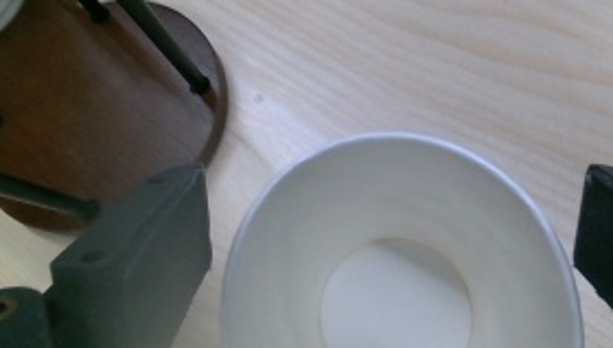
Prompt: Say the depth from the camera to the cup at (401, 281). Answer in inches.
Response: 6.7 inches.

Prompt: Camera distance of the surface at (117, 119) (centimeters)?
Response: 20.0 centimeters.

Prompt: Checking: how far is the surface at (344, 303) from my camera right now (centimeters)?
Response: 17.2 centimeters.

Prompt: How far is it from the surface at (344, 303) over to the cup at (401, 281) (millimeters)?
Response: 22 millimeters.

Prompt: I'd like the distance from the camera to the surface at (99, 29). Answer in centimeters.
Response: 21.6 centimeters.

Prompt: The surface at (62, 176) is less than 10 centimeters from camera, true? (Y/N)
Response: N.

